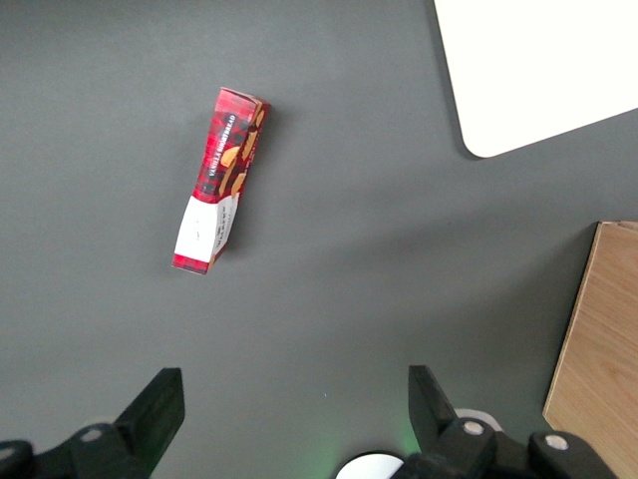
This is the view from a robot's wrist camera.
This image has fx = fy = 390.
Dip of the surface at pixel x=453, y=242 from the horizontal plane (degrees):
0°
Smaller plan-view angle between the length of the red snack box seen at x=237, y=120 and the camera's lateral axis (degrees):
70°
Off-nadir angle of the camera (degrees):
16°
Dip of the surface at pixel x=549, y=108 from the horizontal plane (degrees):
1°
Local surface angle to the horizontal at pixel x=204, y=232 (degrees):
5°
